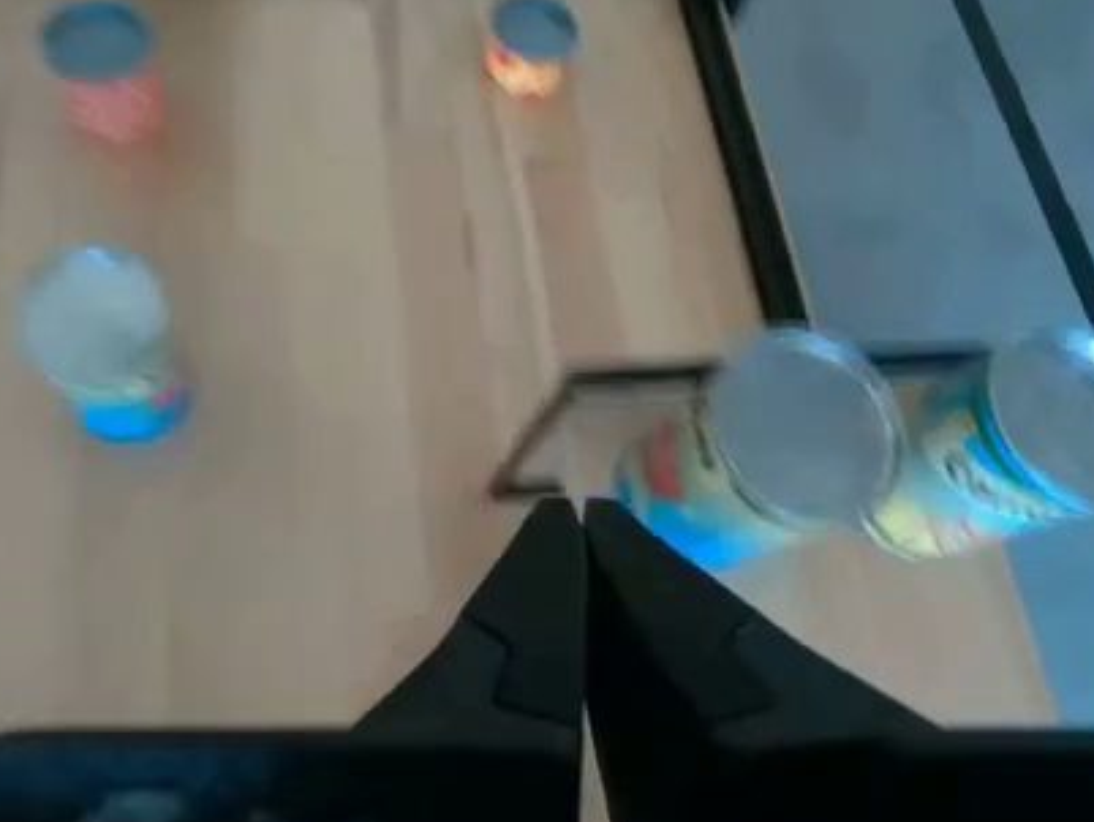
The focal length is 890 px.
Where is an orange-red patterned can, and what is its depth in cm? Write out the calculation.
Position in the image: (93, 31)
Edge pixels: (89, 0), (118, 141)
Size in pixels = sqrt((118 - 89)^2 + (141 - 0)^2) = 144 px
Actual size: about 8.2 cm
Depth = focal length * actual size / size in pixels = 890 * 8.2 / 144 = 50.7 cm
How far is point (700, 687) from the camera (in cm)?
6.2
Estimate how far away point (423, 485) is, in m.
0.511
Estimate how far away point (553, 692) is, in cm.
6.2
